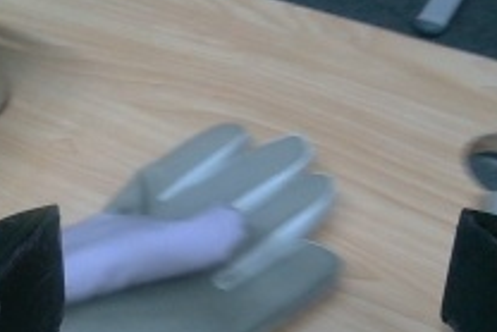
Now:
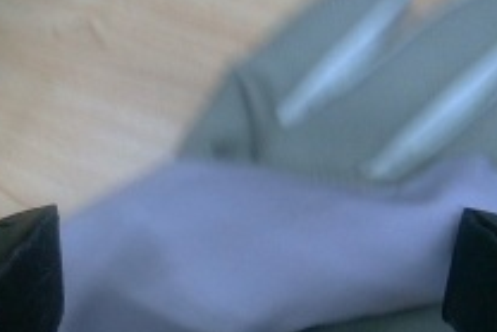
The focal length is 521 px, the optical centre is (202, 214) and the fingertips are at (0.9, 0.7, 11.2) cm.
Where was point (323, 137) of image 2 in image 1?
[181, 206]
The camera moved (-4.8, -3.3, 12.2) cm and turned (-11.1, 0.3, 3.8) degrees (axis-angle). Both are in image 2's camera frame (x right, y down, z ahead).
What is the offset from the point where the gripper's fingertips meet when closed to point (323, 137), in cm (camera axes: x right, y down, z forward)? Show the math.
Same point in image 1: (181, 206)
Lens distortion: small
Corrected for the turn = (181, 206) rotated by (11.1, -0.3, -3.8) degrees = (174, 105)
Disparity in x = 174 − 323 = -149 px
Pixels from centre = 174 − 202 = -28 px
Depth = (focal length × move right − pixels from centre × move ahead) ÷ disparity = (521 × (-4.8) − (-28) × 12.2) ÷ (-149) = (-2500.8 − (-341.6)) ÷ (-149) = -2159.2 ÷ (-149) = 14.5 cm
Right of the camera = (x − centre x) × depth ÷ focal length = (323 − 202) × 14.5 ÷ 521 = 3.4 cm
Down from the camera = (y − centre y) × depth ÷ focal length = (137 − 214) × 14.5 ÷ 521 = -2.1 cm
From the fingertips = (right, down, depth) − fingertips = (3.4, -2.1, 14.5) − (0.9, 0.7, 11.2) = (2.5, -2.8, 3.3) cm
If I closed now, would that point be between the fingertips? no
